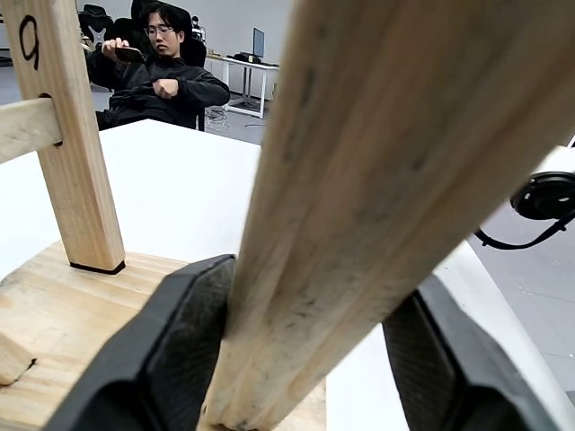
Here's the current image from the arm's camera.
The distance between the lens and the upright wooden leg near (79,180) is 18.1 cm.
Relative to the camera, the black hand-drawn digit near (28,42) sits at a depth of 14.2 cm.
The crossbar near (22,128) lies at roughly 14.6 cm from the camera.
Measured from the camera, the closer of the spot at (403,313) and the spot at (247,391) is the spot at (403,313).
